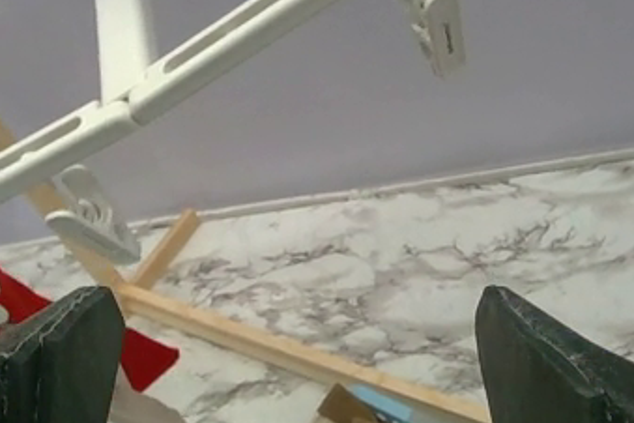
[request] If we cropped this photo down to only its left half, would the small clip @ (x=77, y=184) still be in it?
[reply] yes
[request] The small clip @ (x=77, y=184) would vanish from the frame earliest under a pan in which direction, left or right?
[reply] right
